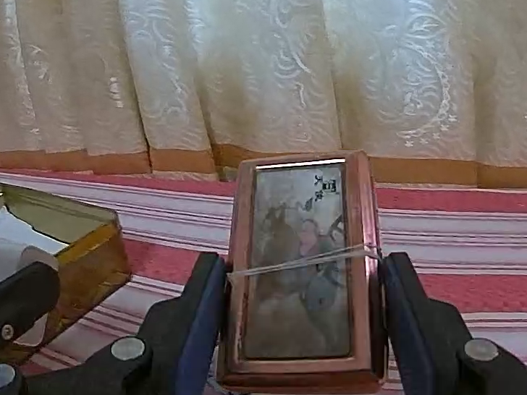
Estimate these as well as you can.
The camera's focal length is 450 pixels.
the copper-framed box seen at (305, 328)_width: 39 mm
